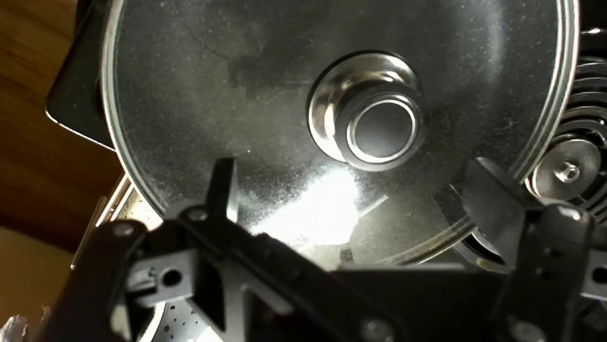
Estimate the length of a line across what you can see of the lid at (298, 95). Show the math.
True size ≈ 26.7 cm
Endpoints: (103, 95), (566, 95)
Apparent size = 566 − 103 = 463 px
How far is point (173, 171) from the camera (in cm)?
26.7
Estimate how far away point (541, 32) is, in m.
0.247
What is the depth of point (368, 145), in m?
0.199
